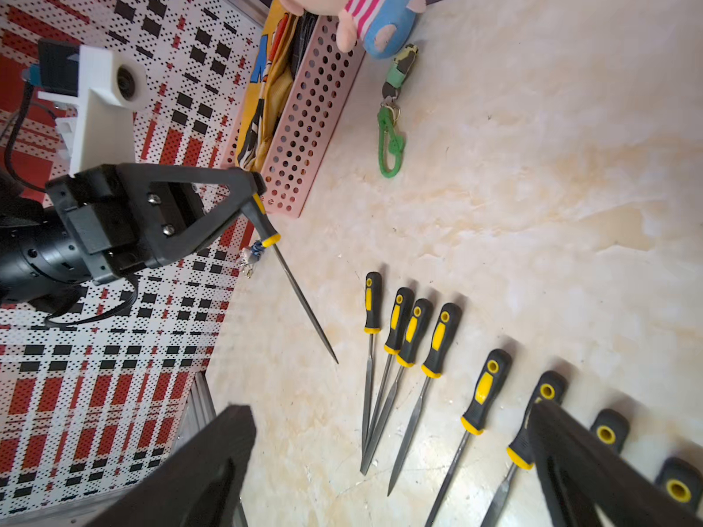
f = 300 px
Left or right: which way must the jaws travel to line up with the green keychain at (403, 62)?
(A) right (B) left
(A)

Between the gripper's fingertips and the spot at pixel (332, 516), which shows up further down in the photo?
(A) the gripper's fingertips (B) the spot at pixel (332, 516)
(B)

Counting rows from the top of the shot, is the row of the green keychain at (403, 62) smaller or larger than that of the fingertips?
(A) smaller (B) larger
(A)

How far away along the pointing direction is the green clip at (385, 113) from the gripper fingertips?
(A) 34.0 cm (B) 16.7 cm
(A)

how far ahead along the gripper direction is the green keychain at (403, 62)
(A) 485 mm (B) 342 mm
(B)

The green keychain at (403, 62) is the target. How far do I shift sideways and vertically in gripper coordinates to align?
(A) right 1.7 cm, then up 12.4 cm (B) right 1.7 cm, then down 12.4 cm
(A)

